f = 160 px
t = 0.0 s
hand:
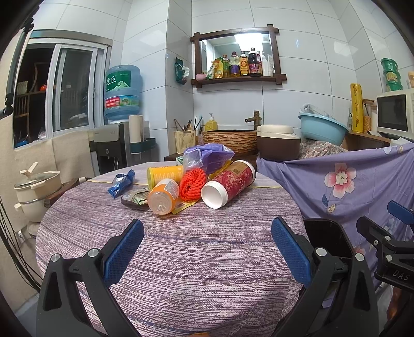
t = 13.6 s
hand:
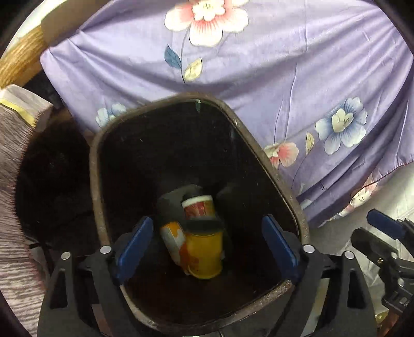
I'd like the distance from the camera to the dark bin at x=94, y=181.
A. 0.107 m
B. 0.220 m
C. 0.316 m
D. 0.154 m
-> D.
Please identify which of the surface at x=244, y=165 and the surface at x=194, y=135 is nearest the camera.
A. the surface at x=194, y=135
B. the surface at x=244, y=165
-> B.
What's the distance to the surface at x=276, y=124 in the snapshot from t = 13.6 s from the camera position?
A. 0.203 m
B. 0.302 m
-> B.
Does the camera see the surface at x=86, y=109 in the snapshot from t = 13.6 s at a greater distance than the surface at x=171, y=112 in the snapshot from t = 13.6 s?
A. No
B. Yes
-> B.
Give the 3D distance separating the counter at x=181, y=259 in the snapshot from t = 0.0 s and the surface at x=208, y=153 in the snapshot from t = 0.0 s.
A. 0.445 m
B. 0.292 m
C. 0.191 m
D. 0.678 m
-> B.
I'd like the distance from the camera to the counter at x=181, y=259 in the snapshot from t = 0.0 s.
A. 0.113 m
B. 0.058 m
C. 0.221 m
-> C.
